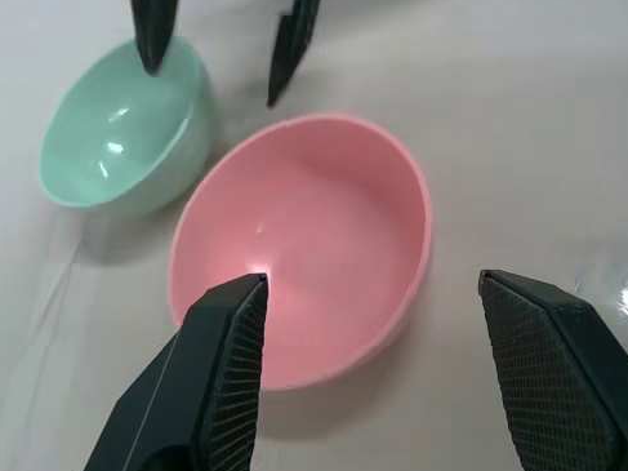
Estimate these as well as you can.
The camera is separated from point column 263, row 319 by 9.7 centimeters.
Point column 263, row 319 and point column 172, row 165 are 23.7 centimeters apart.
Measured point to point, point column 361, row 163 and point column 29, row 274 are 28.4 centimeters apart.
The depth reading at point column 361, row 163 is 26.3 centimeters.
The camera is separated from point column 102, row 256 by 36.1 centimeters.
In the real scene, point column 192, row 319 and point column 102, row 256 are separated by 31.4 centimeters, point to point.
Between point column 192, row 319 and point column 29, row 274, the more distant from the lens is point column 29, row 274.
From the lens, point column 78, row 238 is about 38.2 centimeters away.
